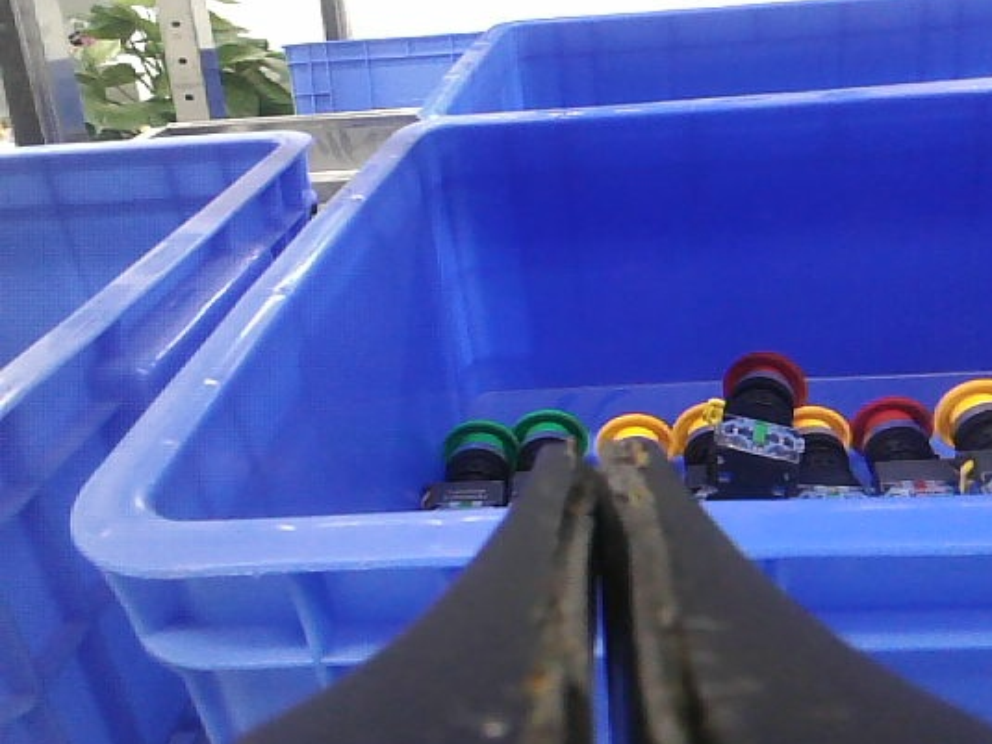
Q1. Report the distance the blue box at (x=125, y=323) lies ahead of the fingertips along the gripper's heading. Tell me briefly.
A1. 17.2 cm from the fingertips.

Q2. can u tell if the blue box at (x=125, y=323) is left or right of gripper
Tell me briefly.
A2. Left, as far as I can tell.

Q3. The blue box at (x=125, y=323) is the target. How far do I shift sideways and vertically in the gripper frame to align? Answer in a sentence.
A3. Go 14.4 cm to the left and 3.6 cm down.

